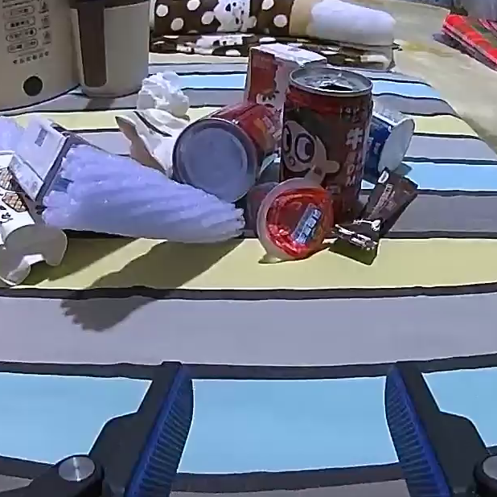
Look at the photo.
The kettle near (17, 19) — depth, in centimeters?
39.0 cm
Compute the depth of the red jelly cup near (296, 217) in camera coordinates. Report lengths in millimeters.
270 mm
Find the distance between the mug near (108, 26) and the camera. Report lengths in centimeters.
40.7 cm
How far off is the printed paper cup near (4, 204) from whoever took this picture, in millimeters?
233 mm
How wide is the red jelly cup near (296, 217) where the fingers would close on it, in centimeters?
4.4 cm
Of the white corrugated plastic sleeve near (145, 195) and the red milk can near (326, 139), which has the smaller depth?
the white corrugated plastic sleeve
